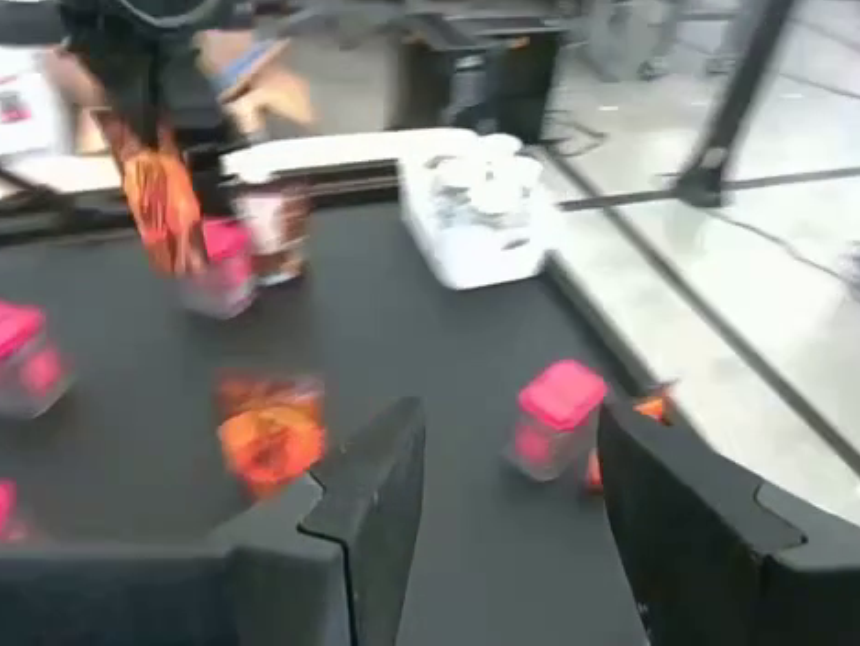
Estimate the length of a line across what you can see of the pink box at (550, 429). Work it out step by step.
Physical span ≈ 10.5 cm
Edge pixels: (536, 477), (573, 360)
Span in pixels = √((573 − 536)² + (477 − 360)²) = 123 px
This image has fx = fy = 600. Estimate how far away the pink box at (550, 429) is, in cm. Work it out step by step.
Depth = focal length × physical span ÷ span in pixels = 600 × 10.5 ÷ 123 = 51.2 cm
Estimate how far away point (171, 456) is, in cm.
49.4
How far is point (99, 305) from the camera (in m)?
0.611
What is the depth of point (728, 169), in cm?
259.9
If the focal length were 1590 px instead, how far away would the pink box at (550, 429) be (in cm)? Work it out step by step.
Depth = focal length × physical span ÷ span in pixels = 1590 × 10.5 ÷ 123 = 135.7 cm
